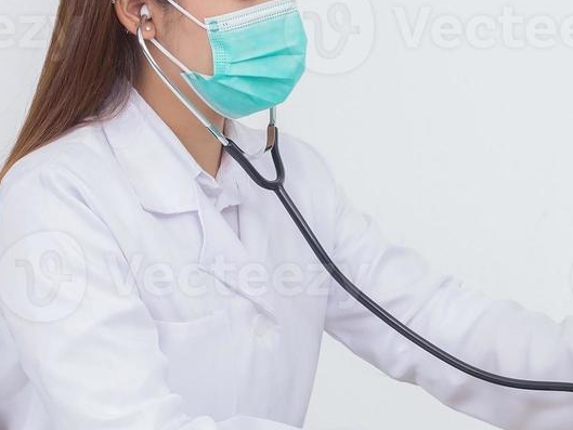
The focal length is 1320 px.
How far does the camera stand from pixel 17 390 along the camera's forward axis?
1381 millimetres

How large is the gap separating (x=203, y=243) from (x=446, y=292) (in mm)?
335

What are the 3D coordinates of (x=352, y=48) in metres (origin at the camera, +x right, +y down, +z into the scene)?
(0.12, -0.29, 2.29)

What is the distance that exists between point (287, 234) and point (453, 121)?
2.91 feet

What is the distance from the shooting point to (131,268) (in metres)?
1.32

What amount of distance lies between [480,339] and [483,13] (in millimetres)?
958

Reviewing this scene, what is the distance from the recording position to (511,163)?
2.33 metres

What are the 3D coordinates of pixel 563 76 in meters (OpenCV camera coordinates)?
(0.49, -0.25, 2.33)

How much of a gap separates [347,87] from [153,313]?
1.03 metres

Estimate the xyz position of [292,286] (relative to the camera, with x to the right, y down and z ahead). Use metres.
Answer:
(0.01, 0.08, 1.49)

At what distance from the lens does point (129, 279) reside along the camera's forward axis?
1314mm

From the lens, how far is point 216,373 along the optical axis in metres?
1.38

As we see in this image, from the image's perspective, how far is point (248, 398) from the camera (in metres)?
1.41

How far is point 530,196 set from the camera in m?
2.33

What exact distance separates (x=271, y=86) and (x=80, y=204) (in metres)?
0.24

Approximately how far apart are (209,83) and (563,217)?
3.69 feet

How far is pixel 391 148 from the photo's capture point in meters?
2.31

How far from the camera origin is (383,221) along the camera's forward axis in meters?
2.32
